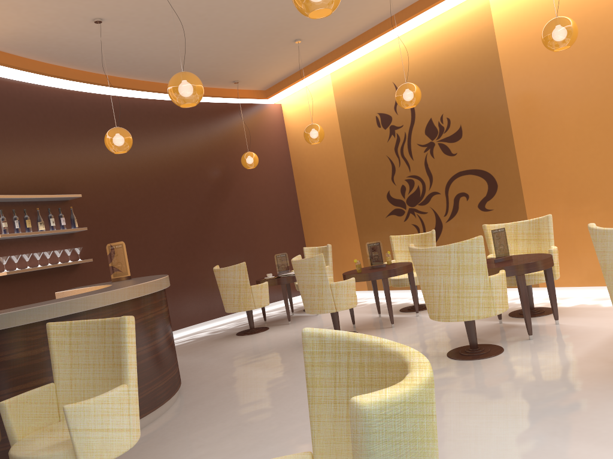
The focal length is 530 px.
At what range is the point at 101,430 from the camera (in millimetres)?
2546

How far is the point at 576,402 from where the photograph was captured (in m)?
3.18

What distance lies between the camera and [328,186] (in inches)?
374

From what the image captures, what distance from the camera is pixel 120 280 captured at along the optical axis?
5.67 metres

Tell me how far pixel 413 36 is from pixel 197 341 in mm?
5346

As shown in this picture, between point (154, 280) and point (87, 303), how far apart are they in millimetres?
779

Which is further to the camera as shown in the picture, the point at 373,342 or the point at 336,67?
the point at 336,67

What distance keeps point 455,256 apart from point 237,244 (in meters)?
5.63

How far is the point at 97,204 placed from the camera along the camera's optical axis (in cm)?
752

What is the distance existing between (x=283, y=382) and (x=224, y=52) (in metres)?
4.93

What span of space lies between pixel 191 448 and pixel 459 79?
225 inches

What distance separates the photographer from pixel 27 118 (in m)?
6.79

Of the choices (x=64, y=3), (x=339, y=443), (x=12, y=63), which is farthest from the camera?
(x=12, y=63)

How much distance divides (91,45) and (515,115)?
531 cm

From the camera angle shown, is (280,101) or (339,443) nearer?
(339,443)

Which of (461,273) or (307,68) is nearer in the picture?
(461,273)

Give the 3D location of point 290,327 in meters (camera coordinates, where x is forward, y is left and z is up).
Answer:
(7.36, 0.22, -1.37)

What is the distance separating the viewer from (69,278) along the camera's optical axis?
6971mm

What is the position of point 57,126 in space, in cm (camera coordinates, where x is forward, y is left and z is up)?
(716, 336, 139)

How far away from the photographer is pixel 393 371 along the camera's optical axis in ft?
4.08

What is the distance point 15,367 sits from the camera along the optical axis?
3453 millimetres

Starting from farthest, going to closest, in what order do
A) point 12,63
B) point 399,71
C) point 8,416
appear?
point 399,71, point 12,63, point 8,416

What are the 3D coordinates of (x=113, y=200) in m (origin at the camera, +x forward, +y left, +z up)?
(7.74, 2.82, 0.42)
